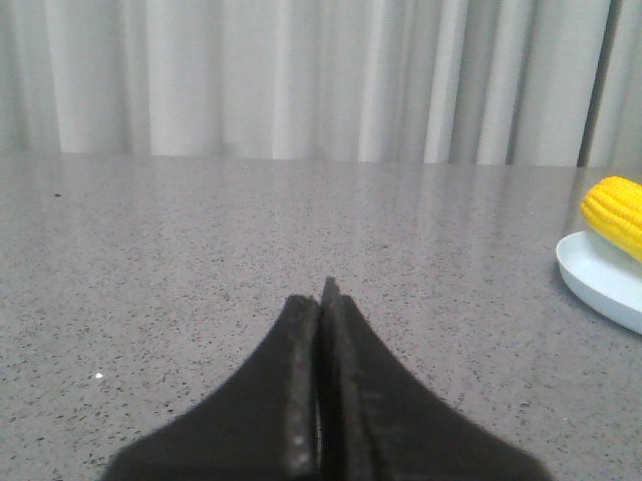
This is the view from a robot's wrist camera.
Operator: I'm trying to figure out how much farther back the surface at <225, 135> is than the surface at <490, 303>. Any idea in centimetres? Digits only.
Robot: 40
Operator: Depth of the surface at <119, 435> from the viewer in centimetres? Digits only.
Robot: 22
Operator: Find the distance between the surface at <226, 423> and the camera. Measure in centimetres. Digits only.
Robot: 7
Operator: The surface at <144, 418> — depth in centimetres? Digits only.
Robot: 23
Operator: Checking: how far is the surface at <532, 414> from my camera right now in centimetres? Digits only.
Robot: 24
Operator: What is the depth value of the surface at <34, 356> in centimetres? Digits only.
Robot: 27
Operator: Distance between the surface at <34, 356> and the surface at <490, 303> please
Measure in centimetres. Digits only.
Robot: 28
